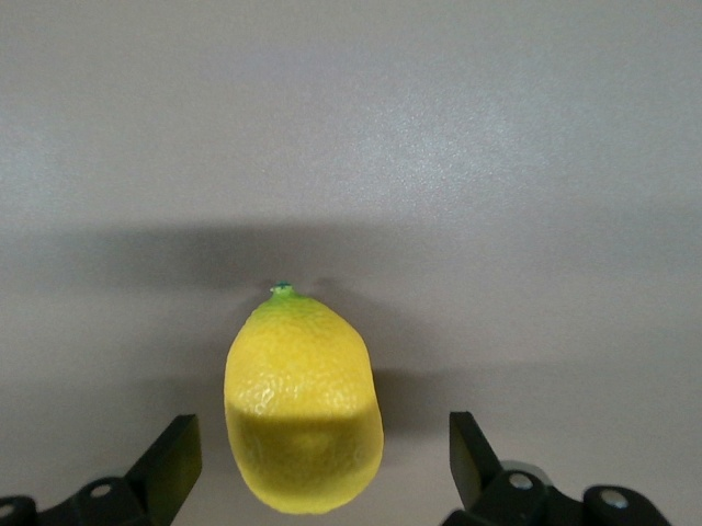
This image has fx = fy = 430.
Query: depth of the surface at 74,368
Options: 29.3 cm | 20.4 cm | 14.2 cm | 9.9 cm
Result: 20.4 cm
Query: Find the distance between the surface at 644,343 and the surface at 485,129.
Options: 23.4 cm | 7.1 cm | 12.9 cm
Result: 12.9 cm
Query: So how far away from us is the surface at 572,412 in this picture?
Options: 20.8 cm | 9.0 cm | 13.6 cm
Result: 20.8 cm
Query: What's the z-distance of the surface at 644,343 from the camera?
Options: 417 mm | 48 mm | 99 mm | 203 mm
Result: 203 mm
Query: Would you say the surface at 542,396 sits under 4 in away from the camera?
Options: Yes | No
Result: No
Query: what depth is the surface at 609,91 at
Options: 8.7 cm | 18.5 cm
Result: 18.5 cm
